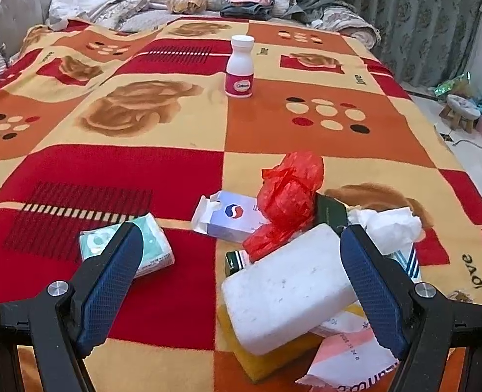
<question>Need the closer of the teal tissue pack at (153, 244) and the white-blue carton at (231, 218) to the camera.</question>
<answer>teal tissue pack</answer>
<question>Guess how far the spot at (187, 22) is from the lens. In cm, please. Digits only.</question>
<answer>89.0</answer>
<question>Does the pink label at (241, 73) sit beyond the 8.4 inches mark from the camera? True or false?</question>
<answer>true</answer>
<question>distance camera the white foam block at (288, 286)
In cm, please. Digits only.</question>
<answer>18.0</answer>
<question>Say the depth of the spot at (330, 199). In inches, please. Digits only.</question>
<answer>12.2</answer>
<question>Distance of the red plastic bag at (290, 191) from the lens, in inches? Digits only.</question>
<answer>10.4</answer>
